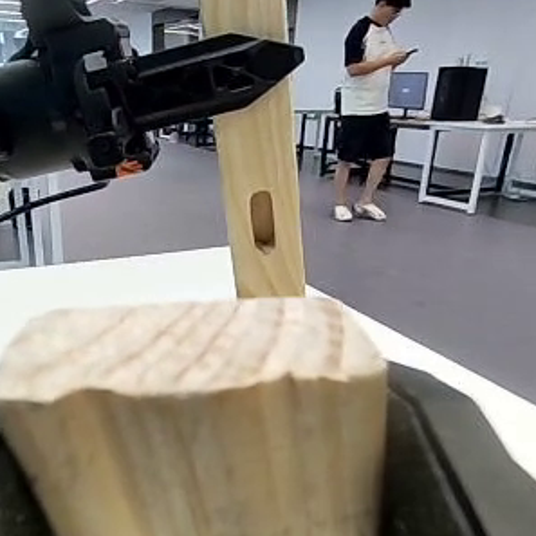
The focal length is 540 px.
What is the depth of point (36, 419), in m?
0.065
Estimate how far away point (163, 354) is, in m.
0.069
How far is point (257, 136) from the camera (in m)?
0.224
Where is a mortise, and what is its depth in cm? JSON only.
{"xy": [260, 199], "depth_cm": 22.4}
